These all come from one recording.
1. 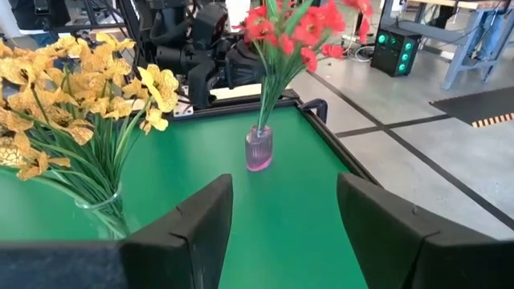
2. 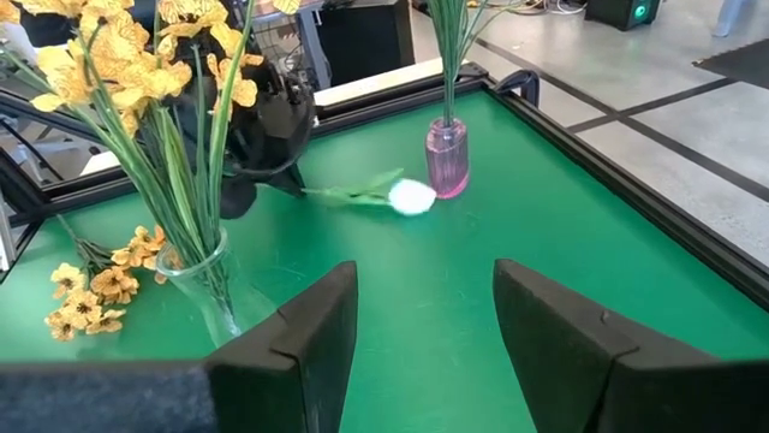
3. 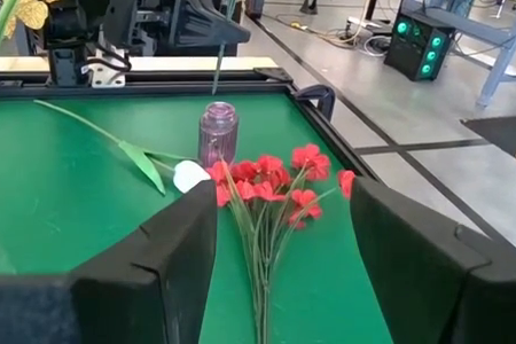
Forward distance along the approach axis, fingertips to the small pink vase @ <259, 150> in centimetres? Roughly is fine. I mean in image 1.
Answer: 36 cm
